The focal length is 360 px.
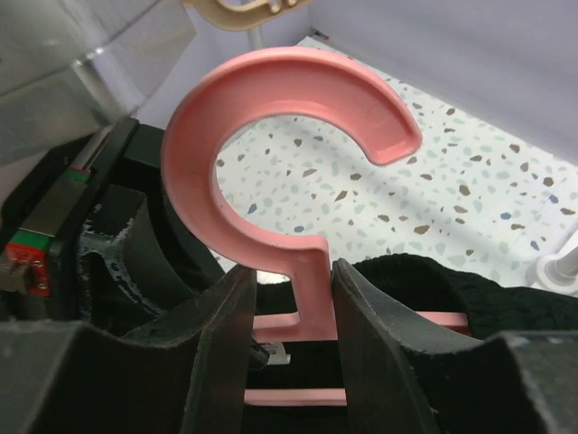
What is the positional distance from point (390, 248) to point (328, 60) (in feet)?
1.552

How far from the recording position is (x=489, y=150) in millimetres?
596

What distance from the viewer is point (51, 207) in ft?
0.297

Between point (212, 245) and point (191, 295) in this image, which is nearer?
point (212, 245)

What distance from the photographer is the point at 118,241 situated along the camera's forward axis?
3.71 inches

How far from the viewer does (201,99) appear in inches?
3.51

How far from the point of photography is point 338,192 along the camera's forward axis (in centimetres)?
59.0

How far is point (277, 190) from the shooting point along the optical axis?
1.992 feet

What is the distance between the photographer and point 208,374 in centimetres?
6.9

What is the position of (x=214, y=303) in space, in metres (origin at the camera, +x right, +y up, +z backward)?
(-0.022, -0.021, -0.094)

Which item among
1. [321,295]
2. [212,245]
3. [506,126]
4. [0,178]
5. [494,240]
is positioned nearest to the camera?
[0,178]

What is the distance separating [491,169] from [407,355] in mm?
619

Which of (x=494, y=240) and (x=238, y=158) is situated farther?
(x=238, y=158)

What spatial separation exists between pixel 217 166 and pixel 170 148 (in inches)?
22.44

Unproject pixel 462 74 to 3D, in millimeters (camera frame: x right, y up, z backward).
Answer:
(302, 268, -638)

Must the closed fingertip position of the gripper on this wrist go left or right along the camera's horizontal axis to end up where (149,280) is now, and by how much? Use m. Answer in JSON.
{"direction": "left", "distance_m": 0.046}

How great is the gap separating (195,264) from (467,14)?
63.5 cm

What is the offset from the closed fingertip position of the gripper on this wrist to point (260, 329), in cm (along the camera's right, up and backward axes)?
(-1.5, -3.0, -1.1)

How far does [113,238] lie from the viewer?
0.093 metres

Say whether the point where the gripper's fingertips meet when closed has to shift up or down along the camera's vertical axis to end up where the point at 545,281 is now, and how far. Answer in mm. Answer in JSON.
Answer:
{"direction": "down", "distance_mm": 58}

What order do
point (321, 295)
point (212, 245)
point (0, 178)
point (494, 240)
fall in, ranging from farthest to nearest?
point (494, 240) > point (321, 295) > point (212, 245) > point (0, 178)

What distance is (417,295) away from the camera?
6.84 inches

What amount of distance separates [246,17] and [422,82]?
1.775 feet

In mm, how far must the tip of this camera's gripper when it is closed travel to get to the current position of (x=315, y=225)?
416

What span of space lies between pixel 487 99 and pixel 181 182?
68.3 cm

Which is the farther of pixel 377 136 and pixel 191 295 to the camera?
pixel 191 295

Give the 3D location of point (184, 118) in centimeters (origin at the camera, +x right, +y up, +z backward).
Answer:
(-2.9, 2.7, -9.2)
